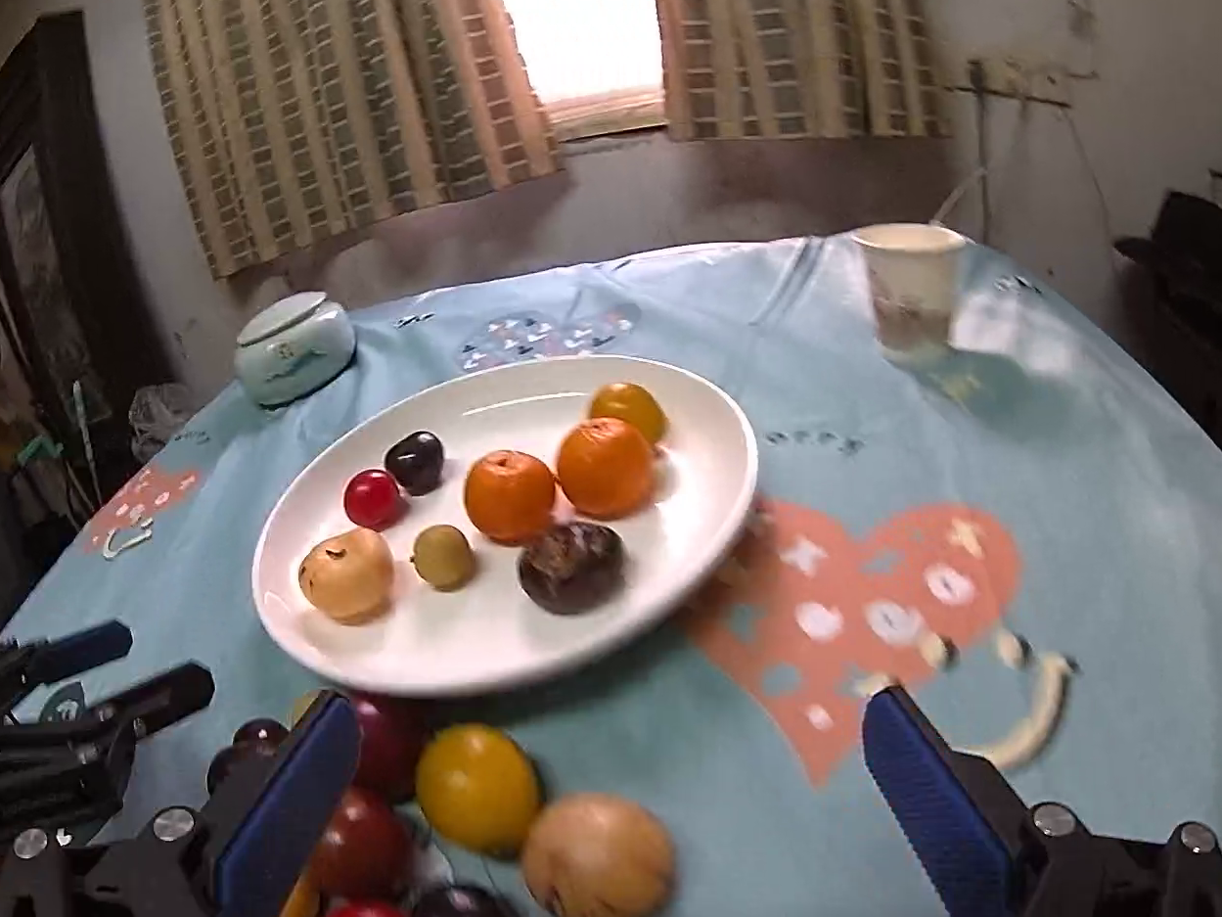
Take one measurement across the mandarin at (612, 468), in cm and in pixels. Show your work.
Actual size ≈ 4.5 cm
Opposite edges: (557, 468), (654, 468)
Size in pixels = 654 − 557 = 97 px
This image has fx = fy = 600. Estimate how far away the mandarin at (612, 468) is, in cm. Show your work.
Depth = focal length × actual size ÷ size in pixels = 600 × 4.5 ÷ 97 = 27.8 cm
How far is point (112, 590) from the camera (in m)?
0.337
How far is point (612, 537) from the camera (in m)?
0.242
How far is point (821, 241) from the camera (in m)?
0.538
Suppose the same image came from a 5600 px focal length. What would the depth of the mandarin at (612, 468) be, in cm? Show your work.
Depth = focal length × actual size ÷ size in pixels = 5600 × 4.5 ÷ 97 = 259.8 cm
